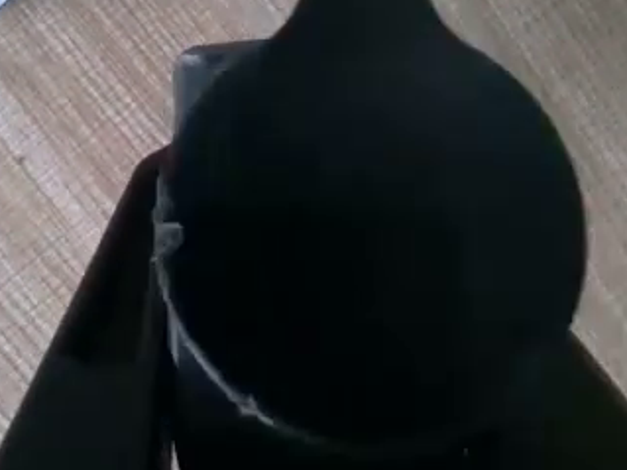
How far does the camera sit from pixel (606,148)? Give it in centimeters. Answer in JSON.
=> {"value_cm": 20.0}
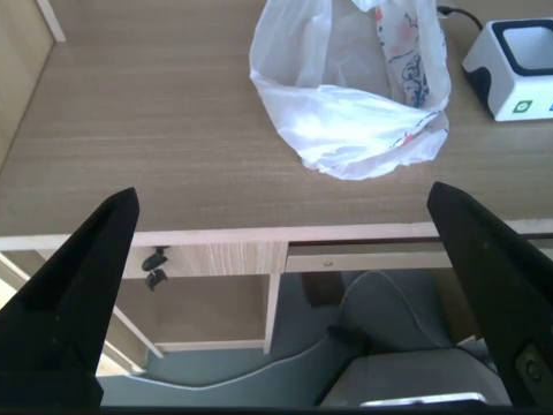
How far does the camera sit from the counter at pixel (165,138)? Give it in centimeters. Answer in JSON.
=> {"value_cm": 44.4}
